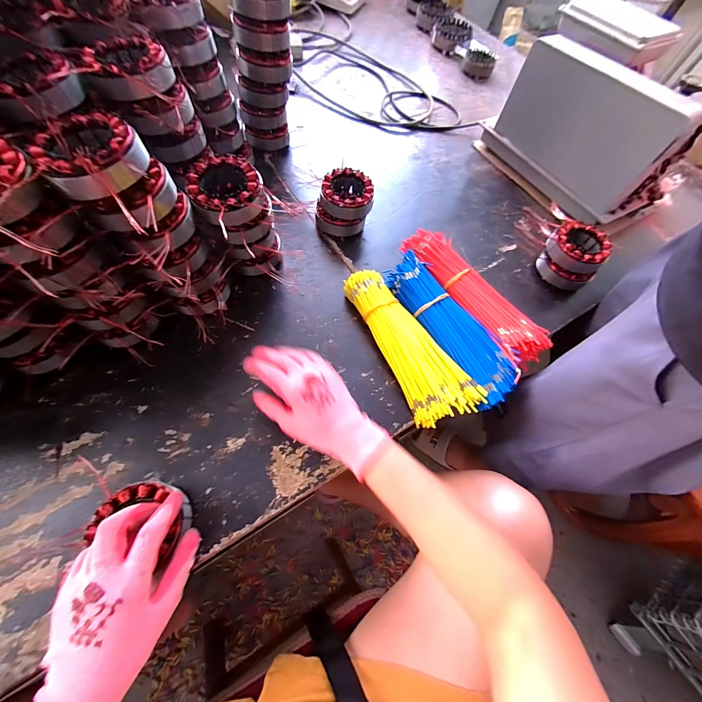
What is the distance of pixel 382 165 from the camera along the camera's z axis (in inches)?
25.44

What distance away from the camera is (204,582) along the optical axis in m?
0.888

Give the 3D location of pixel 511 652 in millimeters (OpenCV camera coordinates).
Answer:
(119, 224, 233)

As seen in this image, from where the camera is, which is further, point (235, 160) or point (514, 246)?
point (514, 246)

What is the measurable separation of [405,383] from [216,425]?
248mm

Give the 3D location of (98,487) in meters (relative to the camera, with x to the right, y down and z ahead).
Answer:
(-0.282, 0.152, 0.350)

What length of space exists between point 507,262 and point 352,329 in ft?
1.035

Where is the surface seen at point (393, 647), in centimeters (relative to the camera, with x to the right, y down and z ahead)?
(5.1, 35.4, 37.5)

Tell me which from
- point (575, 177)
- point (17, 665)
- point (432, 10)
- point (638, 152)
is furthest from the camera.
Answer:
point (432, 10)

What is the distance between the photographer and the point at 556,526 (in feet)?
2.994

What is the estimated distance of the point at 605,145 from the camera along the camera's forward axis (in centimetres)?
52.9

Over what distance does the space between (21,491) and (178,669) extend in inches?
25.46

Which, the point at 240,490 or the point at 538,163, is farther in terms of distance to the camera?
the point at 538,163

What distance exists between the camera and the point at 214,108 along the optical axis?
1.616 ft

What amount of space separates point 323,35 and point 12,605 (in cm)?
126.6

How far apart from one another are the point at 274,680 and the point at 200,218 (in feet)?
1.915

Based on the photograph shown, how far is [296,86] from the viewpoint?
0.743m

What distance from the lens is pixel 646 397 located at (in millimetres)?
286

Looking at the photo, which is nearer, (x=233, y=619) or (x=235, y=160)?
(x=235, y=160)

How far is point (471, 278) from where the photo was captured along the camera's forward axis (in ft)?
1.578

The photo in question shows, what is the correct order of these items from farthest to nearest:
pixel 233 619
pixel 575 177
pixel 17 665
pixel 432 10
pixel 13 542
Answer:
1. pixel 432 10
2. pixel 233 619
3. pixel 575 177
4. pixel 13 542
5. pixel 17 665

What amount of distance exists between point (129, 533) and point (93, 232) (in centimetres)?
30.4

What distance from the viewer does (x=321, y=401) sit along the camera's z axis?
329mm
